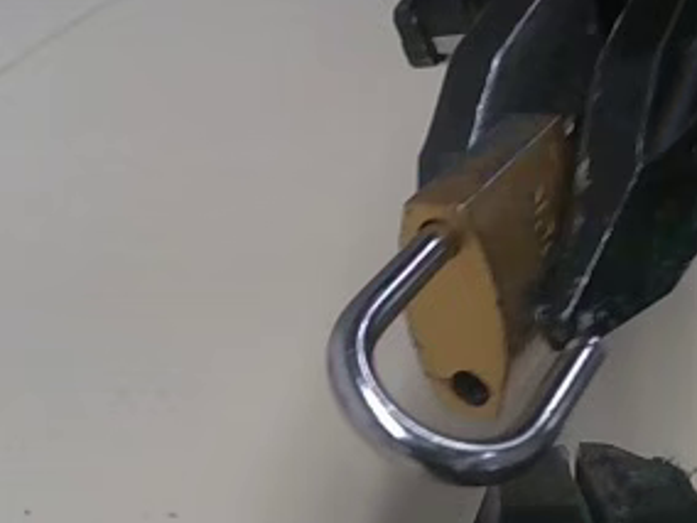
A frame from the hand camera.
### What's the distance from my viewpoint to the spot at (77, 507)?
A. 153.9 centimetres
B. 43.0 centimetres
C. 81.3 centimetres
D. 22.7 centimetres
D

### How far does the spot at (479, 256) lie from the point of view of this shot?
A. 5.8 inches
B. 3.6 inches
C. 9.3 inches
B

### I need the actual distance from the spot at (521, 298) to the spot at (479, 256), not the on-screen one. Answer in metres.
0.007 metres

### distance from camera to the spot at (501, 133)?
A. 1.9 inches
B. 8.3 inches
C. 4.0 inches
C

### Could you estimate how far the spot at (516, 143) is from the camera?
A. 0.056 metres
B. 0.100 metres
B

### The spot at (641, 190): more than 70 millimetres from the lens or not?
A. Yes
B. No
A

